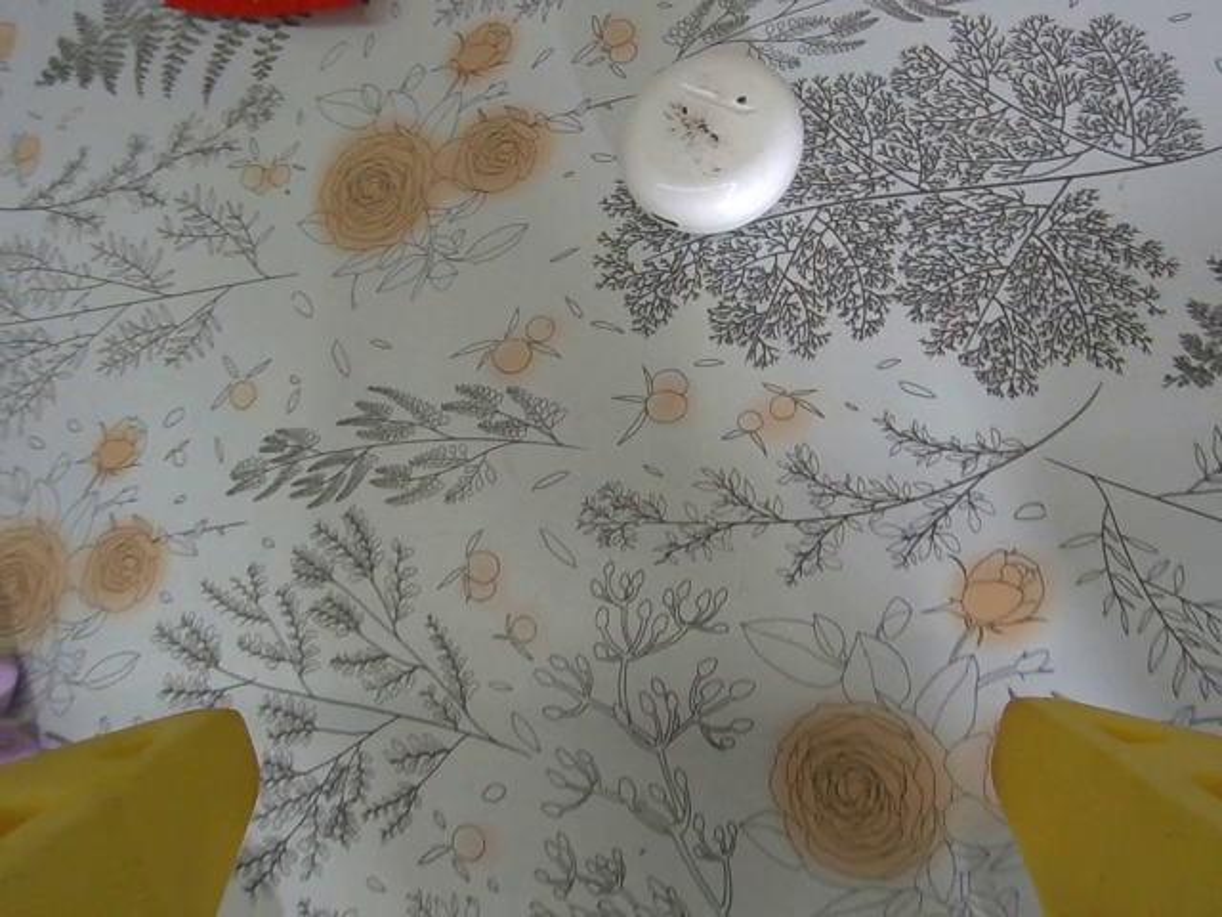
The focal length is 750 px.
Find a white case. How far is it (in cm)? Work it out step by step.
Pixel: (716, 115)
Edges: (672, 222), (753, 59)
Span in pixels = √((753 − 672)² + (222 − 59)²) = 182 px
Physical span ≈ 4.7 cm
Depth = focal length × physical span / span in pixels = 750 × 4.7 / 182 = 19.4 cm
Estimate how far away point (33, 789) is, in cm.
7.1
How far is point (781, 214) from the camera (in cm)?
20.4
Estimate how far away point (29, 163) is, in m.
0.277
